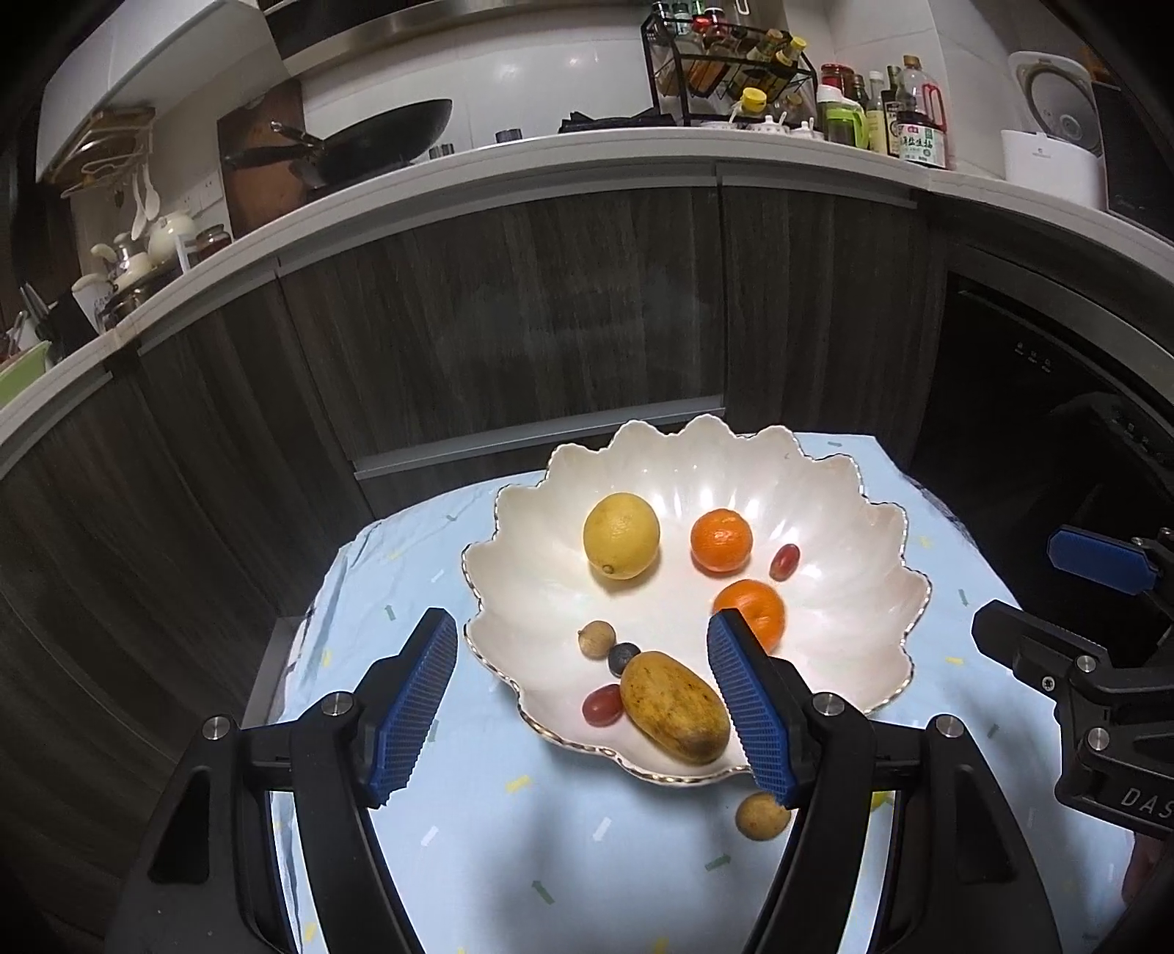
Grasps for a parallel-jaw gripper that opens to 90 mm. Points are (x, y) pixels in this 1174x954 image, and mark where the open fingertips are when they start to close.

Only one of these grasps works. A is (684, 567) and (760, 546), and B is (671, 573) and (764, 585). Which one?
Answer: A

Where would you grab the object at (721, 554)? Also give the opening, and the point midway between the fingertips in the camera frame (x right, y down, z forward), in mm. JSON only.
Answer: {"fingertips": [[677, 547], [765, 556]], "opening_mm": 65, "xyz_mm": [100, 38, 314]}

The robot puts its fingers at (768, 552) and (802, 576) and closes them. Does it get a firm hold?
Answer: Yes

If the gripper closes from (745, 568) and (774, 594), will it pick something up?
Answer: No

